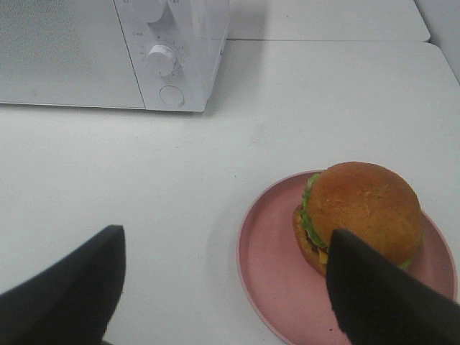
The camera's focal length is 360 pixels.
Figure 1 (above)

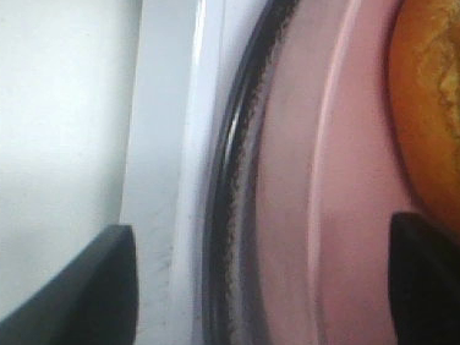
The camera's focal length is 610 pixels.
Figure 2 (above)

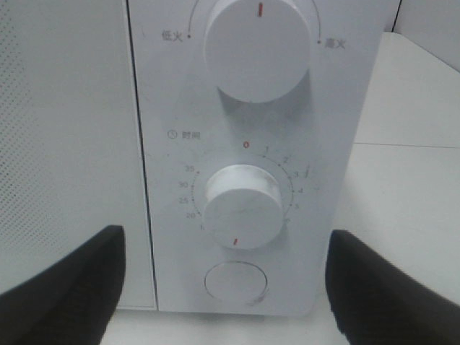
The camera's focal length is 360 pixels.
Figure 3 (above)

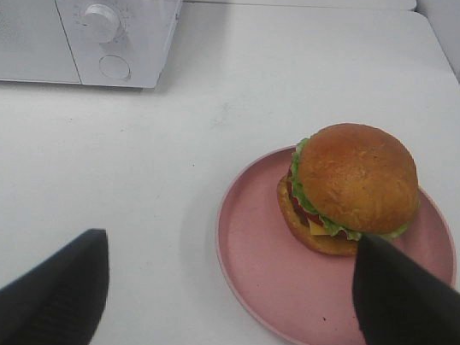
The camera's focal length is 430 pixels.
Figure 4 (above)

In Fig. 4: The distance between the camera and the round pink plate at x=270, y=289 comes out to 36 centimeters.
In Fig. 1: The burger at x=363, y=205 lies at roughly 30 centimeters from the camera.
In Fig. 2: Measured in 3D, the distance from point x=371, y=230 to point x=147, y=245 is 7 centimeters.
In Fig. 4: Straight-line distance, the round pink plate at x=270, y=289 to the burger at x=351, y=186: 12 centimeters.
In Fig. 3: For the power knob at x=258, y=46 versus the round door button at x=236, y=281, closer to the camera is the power knob.
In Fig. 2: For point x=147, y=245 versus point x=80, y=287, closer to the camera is point x=80, y=287.
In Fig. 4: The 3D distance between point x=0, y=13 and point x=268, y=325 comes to 42 centimeters.
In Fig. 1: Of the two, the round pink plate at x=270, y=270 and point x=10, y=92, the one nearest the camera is the round pink plate at x=270, y=270.
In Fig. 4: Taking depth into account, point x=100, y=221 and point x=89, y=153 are 9 centimeters apart.
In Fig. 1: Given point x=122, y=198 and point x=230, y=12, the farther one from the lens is point x=230, y=12.
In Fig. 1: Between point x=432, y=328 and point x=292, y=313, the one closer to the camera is point x=432, y=328.
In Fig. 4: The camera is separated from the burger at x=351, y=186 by 31 centimeters.
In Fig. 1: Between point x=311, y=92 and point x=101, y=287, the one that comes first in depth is point x=101, y=287.
